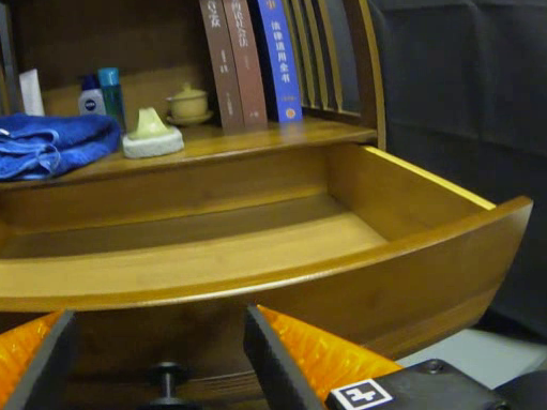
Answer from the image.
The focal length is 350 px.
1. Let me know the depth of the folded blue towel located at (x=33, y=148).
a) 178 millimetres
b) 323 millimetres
b
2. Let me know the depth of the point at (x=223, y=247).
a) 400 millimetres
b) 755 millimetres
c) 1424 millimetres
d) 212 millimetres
a
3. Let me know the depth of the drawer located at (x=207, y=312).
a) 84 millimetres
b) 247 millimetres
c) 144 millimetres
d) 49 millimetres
c
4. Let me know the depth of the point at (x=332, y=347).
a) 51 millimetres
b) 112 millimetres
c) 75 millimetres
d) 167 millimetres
b
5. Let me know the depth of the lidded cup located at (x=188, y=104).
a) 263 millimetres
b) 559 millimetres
b
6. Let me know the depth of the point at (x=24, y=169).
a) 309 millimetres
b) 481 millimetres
a
